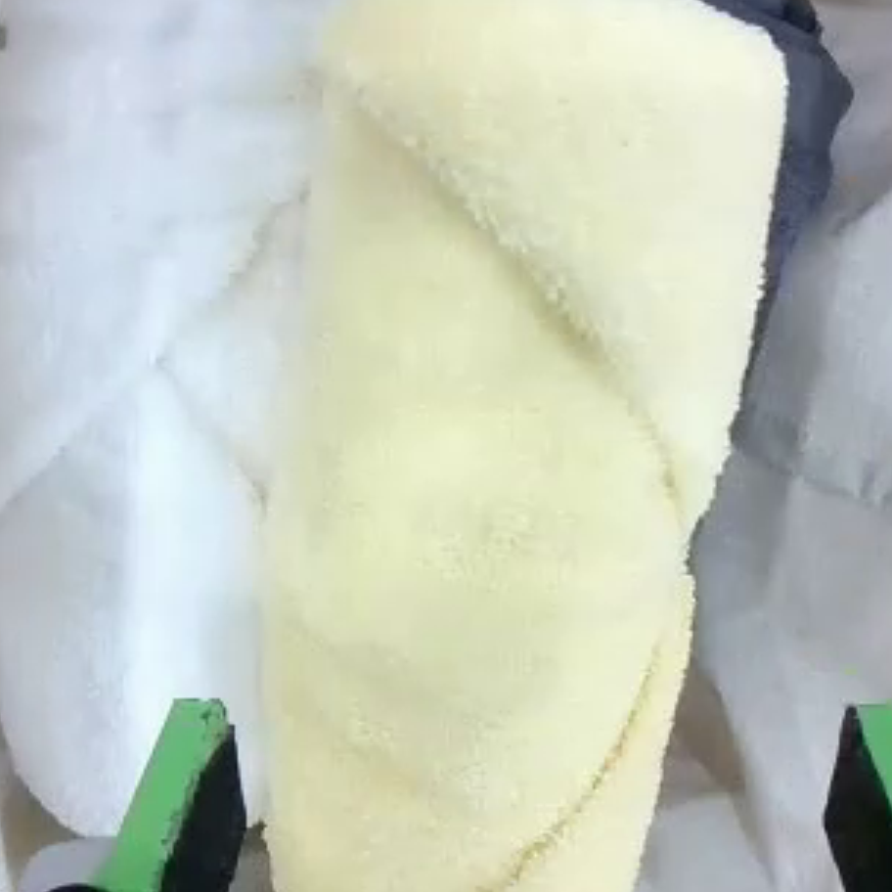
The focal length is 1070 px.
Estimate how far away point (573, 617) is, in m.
0.163
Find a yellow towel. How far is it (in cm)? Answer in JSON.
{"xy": [541, 198], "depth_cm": 13.8}
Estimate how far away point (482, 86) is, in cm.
13.2
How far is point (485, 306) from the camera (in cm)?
14.7
